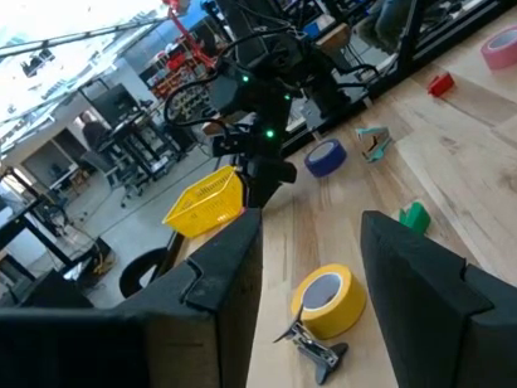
Does the yellow tape roll surpass 4.5 inches in width?
Answer: Nope.
